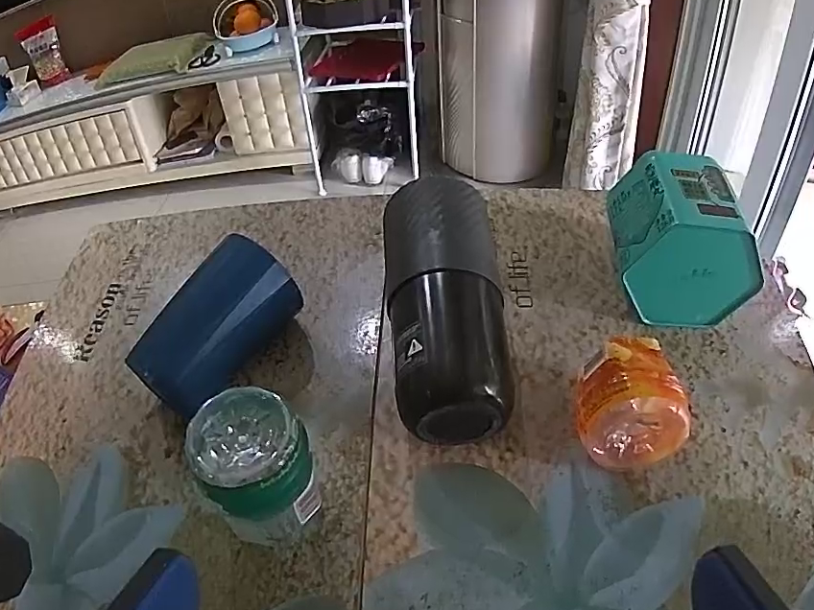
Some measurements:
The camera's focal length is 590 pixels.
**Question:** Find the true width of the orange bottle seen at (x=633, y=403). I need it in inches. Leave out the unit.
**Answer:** 2.4

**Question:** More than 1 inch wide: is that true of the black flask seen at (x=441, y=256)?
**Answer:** yes

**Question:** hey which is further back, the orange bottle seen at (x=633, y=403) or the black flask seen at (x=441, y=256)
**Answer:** black flask

